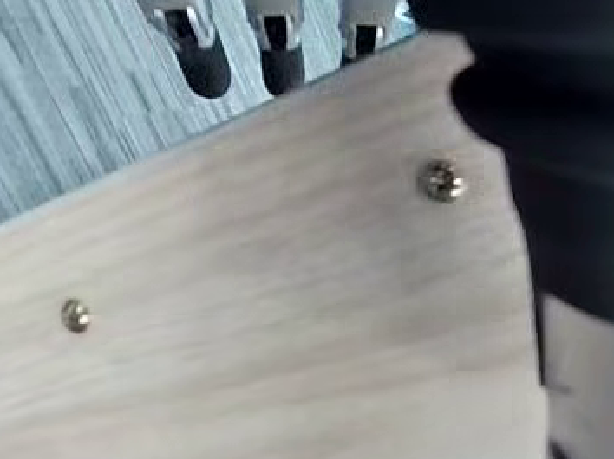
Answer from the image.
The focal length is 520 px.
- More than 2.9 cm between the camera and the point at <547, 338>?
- yep
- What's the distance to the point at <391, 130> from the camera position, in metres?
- 0.08 m
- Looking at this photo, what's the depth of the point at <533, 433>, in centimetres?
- 10 cm
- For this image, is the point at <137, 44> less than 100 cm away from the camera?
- nope
